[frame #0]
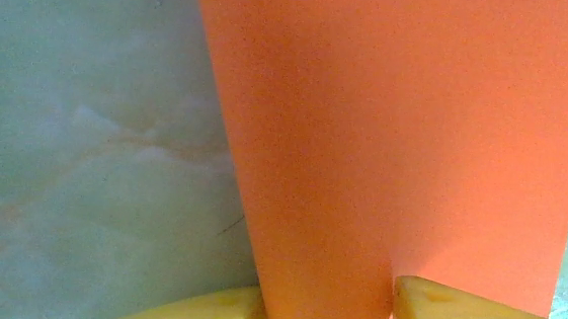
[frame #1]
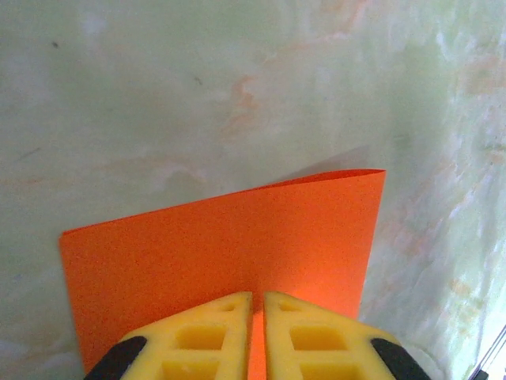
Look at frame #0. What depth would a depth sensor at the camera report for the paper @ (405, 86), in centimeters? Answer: 7.8
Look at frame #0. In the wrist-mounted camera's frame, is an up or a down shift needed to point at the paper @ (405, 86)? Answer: up
